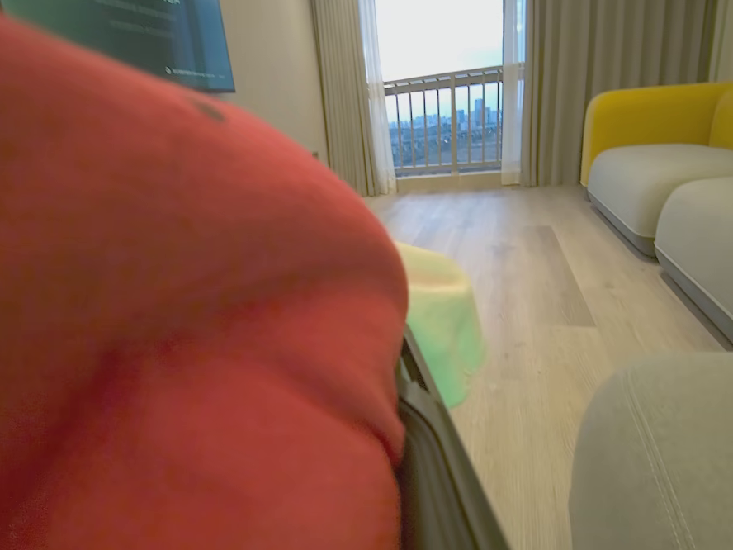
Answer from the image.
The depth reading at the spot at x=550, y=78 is 3.04 m.
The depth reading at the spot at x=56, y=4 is 1.29 m.
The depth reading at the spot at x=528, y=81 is 3.09 m.
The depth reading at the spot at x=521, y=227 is 2.24 m.
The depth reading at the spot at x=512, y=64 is 3.19 m.
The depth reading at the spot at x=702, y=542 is 0.25 m.
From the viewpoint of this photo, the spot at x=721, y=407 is 0.35 m away.
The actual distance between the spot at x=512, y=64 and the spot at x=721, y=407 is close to 3.46 m.
